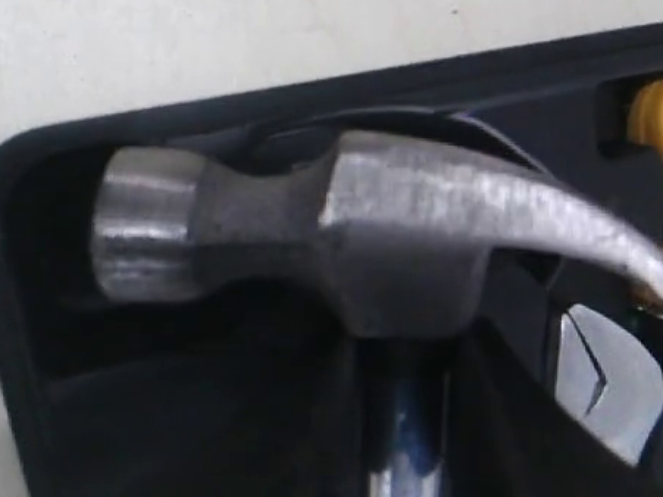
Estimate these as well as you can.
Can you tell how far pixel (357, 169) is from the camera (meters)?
About 0.102 m.

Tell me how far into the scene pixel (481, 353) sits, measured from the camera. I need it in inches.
I'd estimate 3.9 in.

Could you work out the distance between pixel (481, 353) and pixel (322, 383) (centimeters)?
I'd say 2.3 cm.

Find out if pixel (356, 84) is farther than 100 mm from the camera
yes

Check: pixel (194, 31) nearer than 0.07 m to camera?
no

